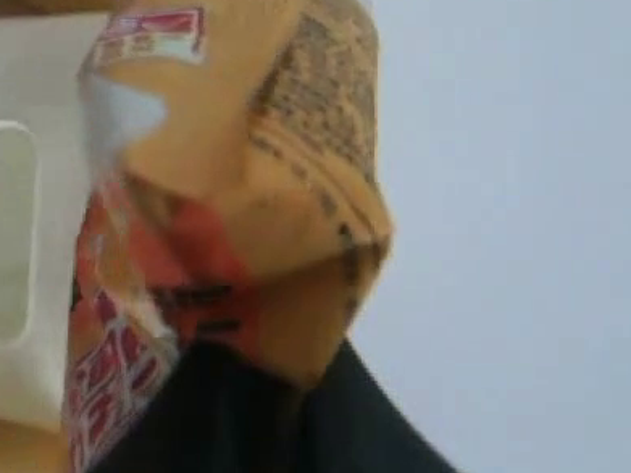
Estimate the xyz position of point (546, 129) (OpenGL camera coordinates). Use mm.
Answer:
(138, 64, -482)

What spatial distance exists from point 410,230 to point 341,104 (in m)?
0.404

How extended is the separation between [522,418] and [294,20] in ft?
1.373

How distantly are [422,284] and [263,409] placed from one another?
40.7 centimetres

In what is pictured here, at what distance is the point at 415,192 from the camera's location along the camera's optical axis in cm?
49.7

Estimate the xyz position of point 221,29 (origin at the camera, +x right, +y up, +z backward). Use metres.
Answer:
(-0.011, 0.024, -0.092)

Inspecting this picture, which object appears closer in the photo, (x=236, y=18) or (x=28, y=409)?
(x=236, y=18)

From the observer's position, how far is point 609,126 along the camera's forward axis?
0.475 metres

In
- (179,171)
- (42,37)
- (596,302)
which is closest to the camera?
(179,171)

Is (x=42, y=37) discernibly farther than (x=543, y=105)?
No

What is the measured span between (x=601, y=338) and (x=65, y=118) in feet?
1.089

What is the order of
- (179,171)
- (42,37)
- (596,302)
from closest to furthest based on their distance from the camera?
(179,171) → (42,37) → (596,302)

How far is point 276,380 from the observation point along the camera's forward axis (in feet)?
0.299

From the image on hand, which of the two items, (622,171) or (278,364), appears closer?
(278,364)

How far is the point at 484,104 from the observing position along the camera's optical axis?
49.1cm

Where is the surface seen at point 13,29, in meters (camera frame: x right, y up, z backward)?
(-0.112, 0.077, -0.286)

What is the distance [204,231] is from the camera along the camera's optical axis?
0.271ft

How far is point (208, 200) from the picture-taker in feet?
0.267

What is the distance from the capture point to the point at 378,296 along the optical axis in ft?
1.634

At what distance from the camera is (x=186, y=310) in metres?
0.089

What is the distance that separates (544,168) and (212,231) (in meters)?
0.426

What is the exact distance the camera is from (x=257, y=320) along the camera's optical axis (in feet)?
0.290

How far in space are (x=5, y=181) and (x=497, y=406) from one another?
0.316 m
